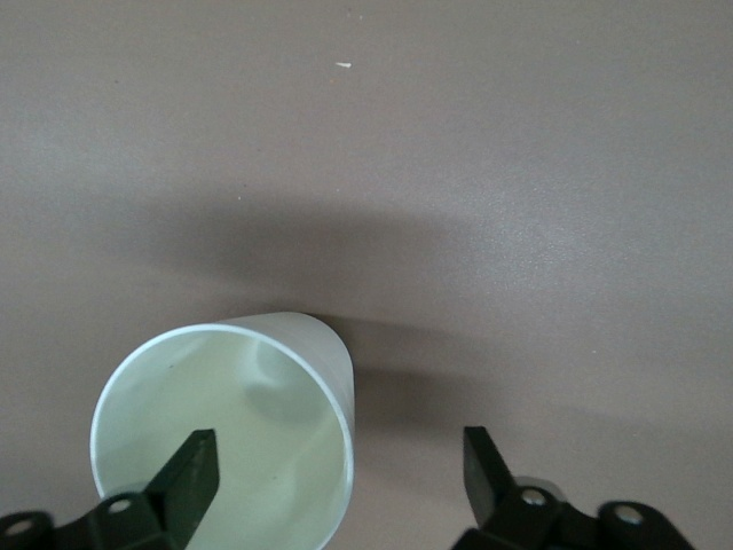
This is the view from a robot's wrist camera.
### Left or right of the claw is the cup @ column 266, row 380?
Left

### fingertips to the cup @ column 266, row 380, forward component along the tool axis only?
3.7 cm

